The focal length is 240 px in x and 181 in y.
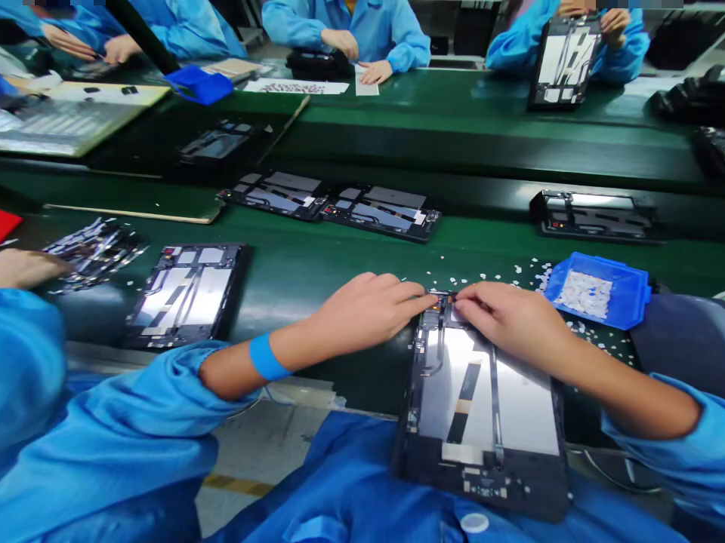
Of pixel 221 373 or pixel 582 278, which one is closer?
pixel 221 373

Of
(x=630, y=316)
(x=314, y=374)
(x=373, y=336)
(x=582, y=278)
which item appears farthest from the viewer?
(x=314, y=374)

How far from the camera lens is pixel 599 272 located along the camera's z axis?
394 millimetres

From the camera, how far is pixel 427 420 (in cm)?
23.5

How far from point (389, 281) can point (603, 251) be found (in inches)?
19.47

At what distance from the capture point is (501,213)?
0.521 meters

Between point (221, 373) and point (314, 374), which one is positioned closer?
point (221, 373)

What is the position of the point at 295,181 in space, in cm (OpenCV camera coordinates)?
(-15.3, -28.4, 60.1)

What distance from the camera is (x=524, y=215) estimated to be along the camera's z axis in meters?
0.513

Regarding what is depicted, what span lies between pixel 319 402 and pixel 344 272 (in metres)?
0.281

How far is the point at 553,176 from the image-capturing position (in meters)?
0.546

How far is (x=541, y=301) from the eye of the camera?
0.210m

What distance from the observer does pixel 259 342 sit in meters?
0.258

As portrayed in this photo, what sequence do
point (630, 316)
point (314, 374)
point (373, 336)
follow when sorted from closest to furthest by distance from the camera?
point (373, 336) → point (630, 316) → point (314, 374)

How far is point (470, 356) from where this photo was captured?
0.843ft

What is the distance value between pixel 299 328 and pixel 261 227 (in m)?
0.392

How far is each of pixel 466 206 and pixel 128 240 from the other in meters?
0.746

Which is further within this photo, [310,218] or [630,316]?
[310,218]

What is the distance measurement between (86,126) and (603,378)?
4.309 feet

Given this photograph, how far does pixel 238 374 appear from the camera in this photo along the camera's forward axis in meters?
0.243

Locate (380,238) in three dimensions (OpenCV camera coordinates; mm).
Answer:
(41, -91, 503)

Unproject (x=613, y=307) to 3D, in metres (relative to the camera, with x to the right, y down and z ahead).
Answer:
(0.449, 0.084, 0.367)

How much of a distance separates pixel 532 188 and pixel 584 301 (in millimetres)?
376
